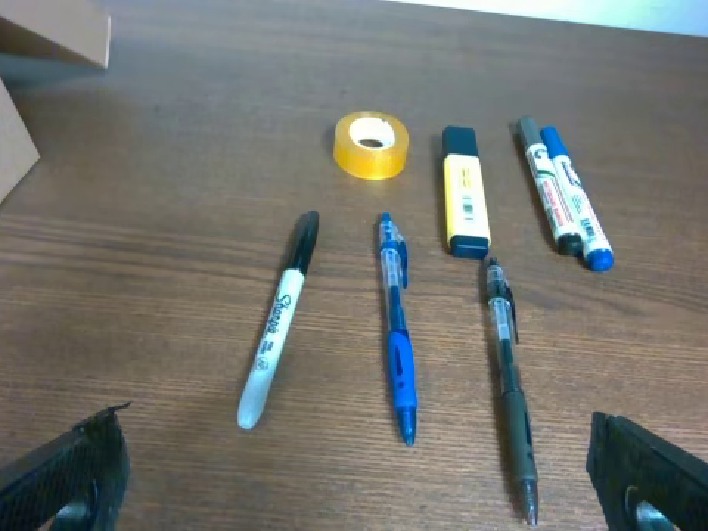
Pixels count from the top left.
To centre the yellow highlighter located at [466, 214] in the next shot, should the wrist yaw left or right? Format: JSON
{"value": "right"}
Leave the rightmost of the two items and take the other. Which one gets taken, the black cap located at [306, 229] or the yellow highlighter located at [466, 214]? Format: JSON
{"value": "the black cap"}
If someone viewed this photo upside down, would the tape roll located at [372, 139] look higher than the black cap located at [306, 229] to them? Format: JSON
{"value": "no"}
